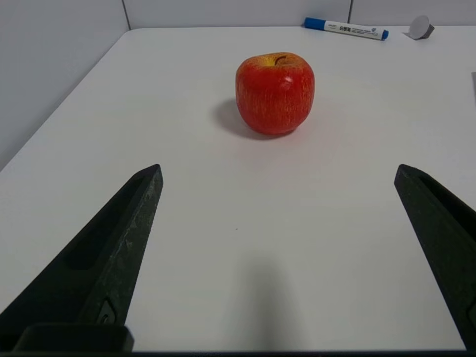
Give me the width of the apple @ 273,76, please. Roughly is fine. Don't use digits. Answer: eight centimetres
